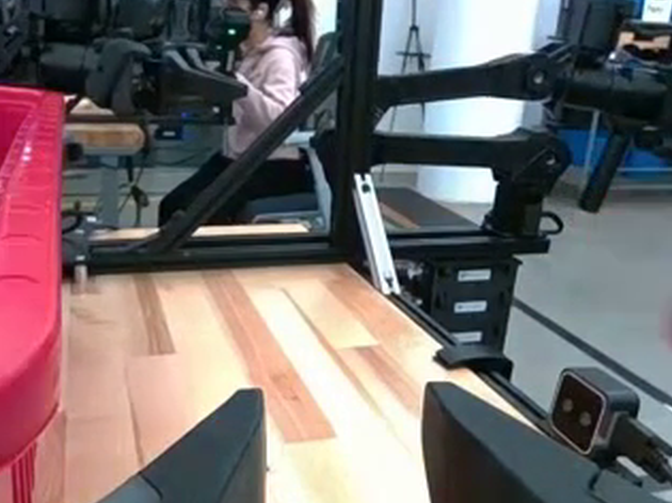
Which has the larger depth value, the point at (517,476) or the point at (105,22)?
The point at (105,22).
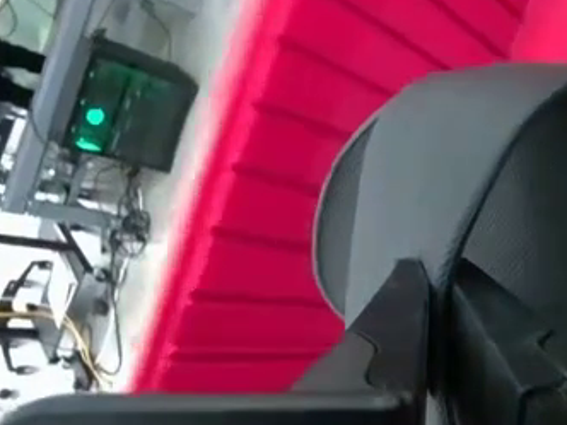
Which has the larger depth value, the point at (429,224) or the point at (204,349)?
The point at (204,349).
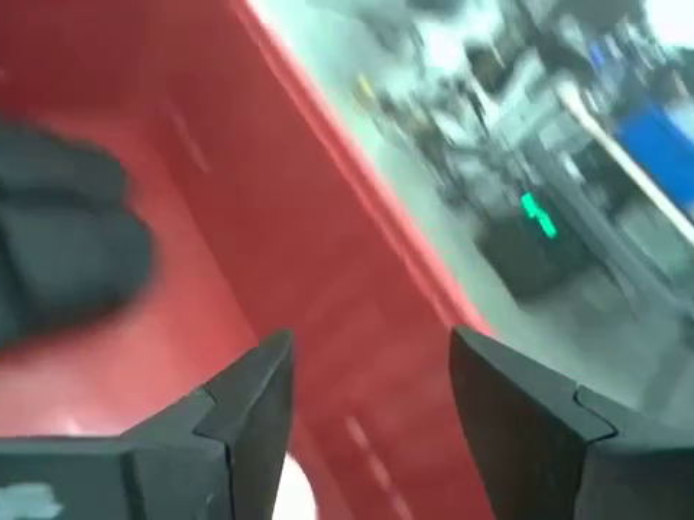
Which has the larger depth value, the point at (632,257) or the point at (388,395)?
The point at (632,257).
